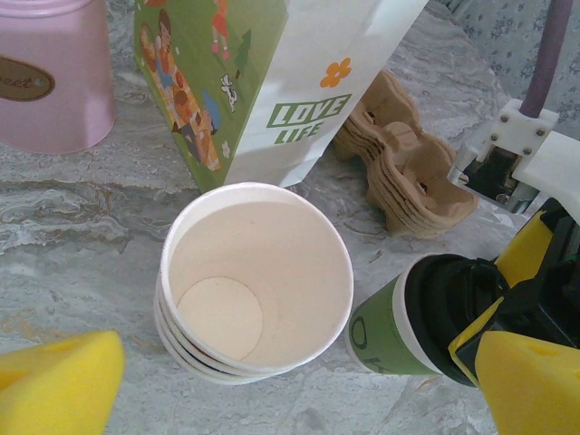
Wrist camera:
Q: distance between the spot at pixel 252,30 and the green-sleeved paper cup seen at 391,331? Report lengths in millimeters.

Roughly 218 millimeters in a straight line.

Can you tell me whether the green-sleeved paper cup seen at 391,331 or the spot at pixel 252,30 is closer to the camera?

The spot at pixel 252,30 is nearer.

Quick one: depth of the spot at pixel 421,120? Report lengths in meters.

0.535 meters or so.

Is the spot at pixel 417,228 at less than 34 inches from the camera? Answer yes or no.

Yes.

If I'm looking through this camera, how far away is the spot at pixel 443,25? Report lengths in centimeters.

Close to 72.0 centimeters.

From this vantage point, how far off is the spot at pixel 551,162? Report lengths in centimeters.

Its depth is about 15.6 centimeters.

